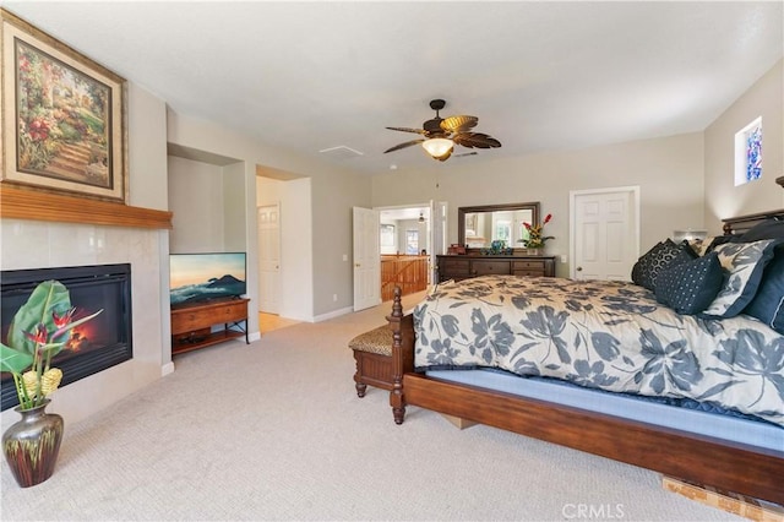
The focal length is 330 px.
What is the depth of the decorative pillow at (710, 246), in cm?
268.9
